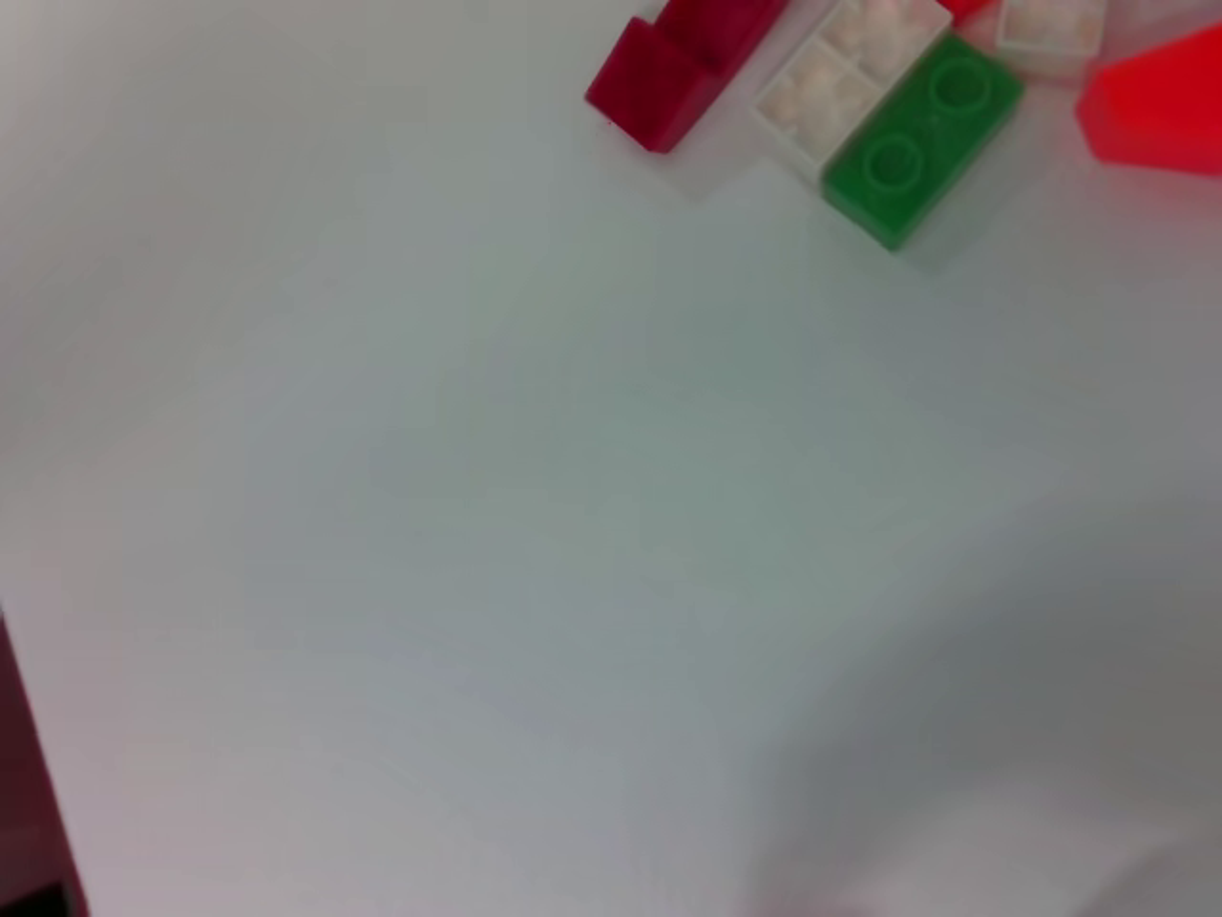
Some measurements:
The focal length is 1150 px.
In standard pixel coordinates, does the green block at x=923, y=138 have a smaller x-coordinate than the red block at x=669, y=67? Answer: no
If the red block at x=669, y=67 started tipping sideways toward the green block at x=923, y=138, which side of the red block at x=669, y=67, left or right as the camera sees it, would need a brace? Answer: right
